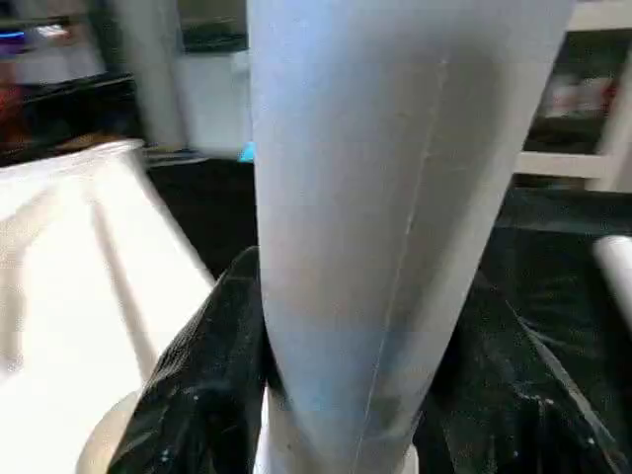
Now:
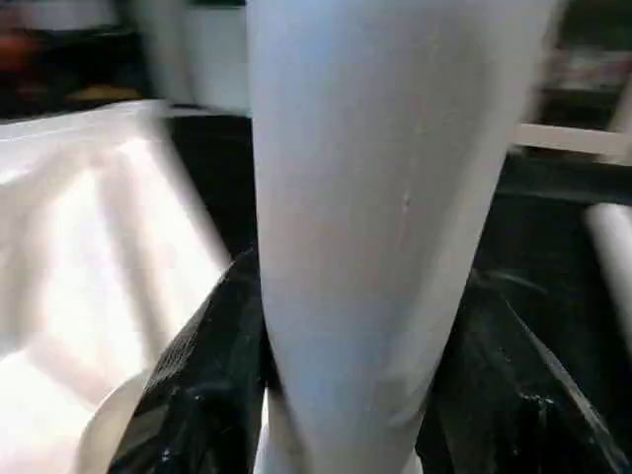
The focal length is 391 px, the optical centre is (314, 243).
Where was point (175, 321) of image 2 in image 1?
hidden
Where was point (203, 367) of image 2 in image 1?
on the gripper
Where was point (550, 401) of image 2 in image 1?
on the gripper
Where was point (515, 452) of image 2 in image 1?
on the gripper
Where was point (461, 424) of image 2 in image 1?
on the gripper
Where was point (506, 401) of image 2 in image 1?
on the gripper
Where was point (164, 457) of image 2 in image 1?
on the gripper
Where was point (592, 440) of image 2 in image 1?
on the gripper
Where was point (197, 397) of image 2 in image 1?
on the gripper
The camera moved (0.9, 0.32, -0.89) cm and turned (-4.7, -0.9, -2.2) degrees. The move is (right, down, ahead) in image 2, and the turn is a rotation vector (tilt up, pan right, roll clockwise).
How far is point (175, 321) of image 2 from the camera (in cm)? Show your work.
Same point in image 1: hidden, so can't triangulate
Depth ≈ 26.6 cm
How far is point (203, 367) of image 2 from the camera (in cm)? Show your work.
Same point in image 1: it moves with the camera, so can't triangulate
Depth ≈ 6.0 cm
